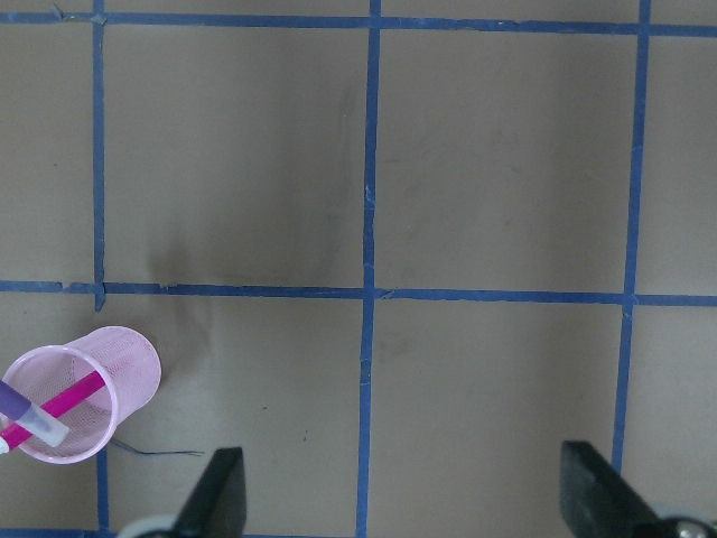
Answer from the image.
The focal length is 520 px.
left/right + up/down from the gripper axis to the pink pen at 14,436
Left 26 centimetres, then down 8 centimetres.
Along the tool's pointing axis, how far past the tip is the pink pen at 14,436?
Roughly 20 centimetres.
